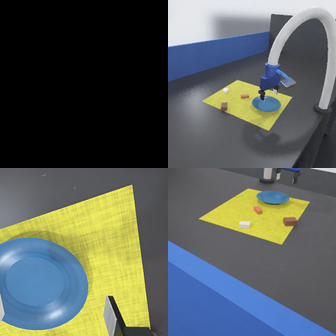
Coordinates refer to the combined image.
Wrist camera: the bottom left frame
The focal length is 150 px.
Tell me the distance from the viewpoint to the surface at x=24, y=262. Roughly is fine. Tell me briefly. About 0.20 m from the camera.
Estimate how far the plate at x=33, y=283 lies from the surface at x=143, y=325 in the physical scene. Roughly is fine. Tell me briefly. Approximately 0.20 m.
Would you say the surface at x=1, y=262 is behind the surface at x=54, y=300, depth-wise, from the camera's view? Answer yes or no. No
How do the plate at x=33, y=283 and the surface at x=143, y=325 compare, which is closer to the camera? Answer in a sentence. The plate at x=33, y=283 is closer.
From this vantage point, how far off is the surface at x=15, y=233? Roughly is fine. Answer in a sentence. I'd estimate 0.18 m.
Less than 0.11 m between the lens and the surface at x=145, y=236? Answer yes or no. No
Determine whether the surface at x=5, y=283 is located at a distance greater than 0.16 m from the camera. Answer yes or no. Yes
